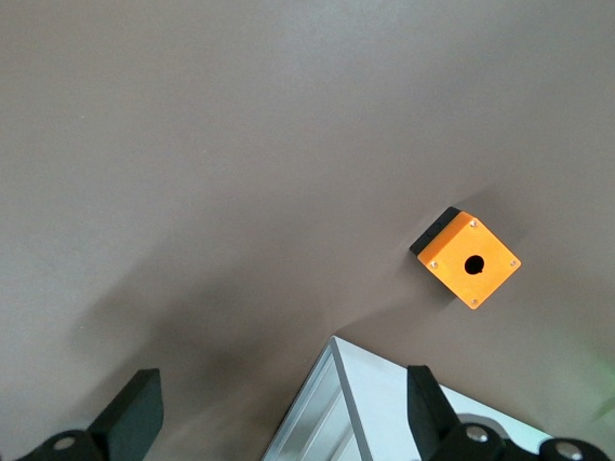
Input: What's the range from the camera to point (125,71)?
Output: Point (125,71) sits about 42.8 centimetres away.
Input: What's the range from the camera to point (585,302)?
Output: Point (585,302) sits about 52.6 centimetres away.
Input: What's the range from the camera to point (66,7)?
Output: Point (66,7) sits about 40.9 centimetres away.
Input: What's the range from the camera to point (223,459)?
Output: Point (223,459) sits about 55.6 centimetres away.
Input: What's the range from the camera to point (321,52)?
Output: Point (321,52) sits about 43.2 centimetres away.
